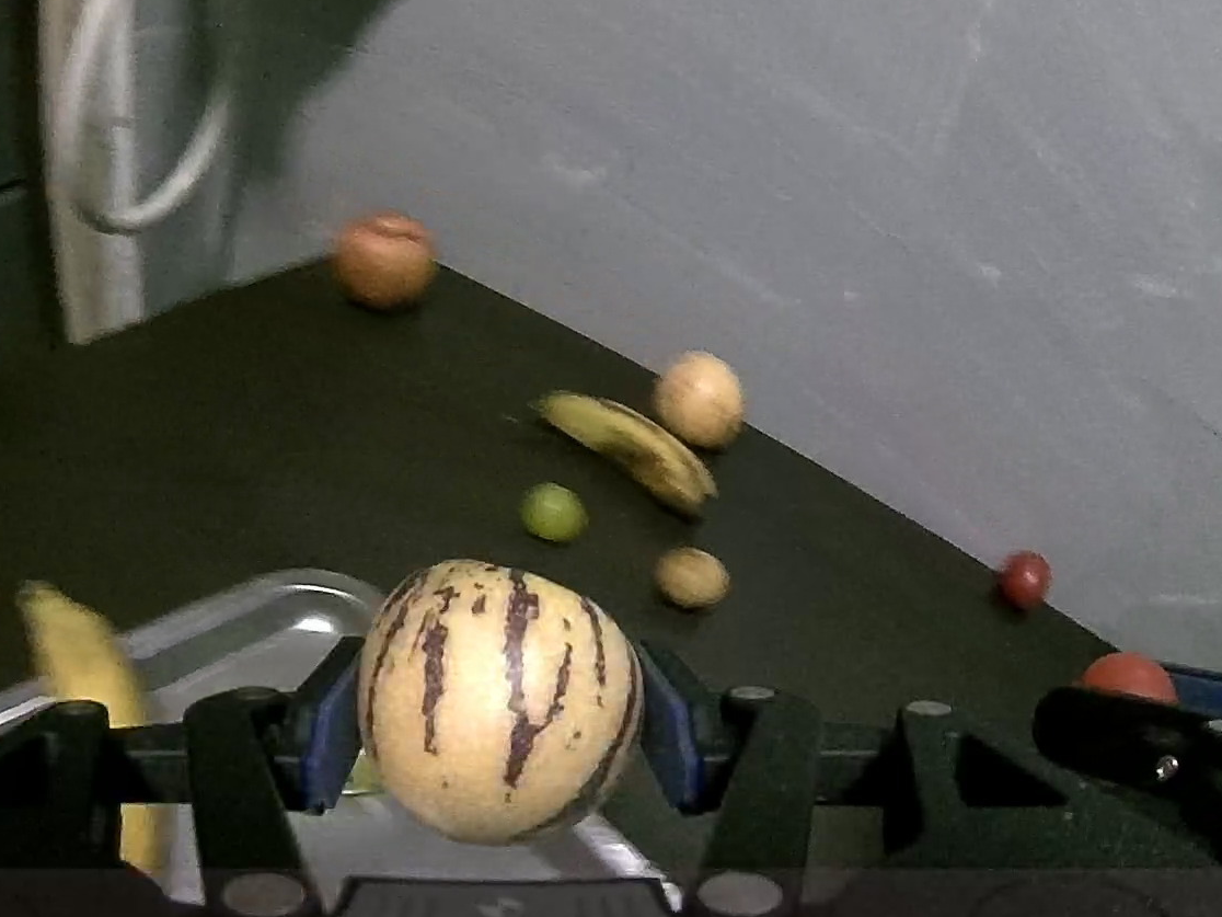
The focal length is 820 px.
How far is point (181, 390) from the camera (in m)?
0.428
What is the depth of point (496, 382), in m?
0.483
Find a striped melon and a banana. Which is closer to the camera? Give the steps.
Striped melon: at (496, 685), depth ≈ 11.9 cm
Banana: at (606, 427), depth ≈ 42.5 cm
Compare the depths: 11.9 < 42.5
Answer: striped melon
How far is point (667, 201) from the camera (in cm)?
46.9
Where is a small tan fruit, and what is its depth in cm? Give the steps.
Pixel: (691, 575)
Endpoints: (658, 586), (725, 570)
Span in pixels = √((725 - 658)² + (586 - 570)²) = 69 px
Physical span ≈ 3.1 cm
Distance from the camera = focal length · physical span / span in pixels = 820 · 3.1 / 69 = 36.8 cm
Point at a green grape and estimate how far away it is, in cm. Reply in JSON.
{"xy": [551, 506], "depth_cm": 37.6}
